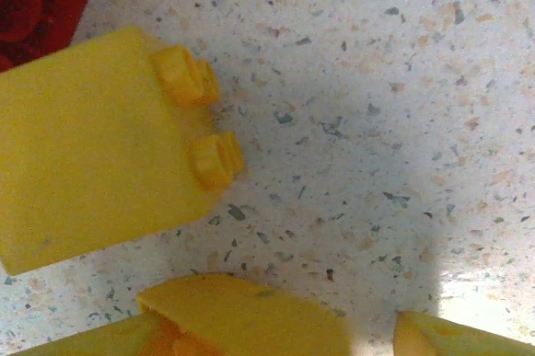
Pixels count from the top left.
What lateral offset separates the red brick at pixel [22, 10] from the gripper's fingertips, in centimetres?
left 5
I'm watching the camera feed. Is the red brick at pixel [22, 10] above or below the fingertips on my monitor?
above
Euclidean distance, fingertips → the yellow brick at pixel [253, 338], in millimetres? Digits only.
20
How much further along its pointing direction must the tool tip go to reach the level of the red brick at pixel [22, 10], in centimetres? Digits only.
1
